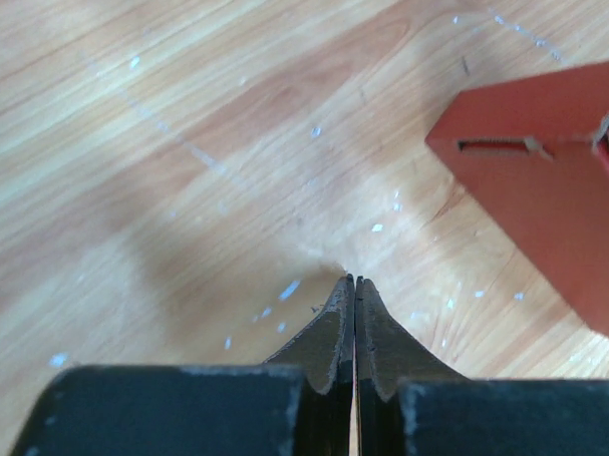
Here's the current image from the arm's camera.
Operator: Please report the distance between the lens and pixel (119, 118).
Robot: ~13.2 centimetres
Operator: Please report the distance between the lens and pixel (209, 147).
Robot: ~13.9 centimetres
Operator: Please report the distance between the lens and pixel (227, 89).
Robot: ~13.9 centimetres
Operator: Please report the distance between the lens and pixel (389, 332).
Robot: ~9.4 centimetres
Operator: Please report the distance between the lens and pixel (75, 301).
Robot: ~13.4 centimetres
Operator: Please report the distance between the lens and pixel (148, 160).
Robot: ~13.5 centimetres
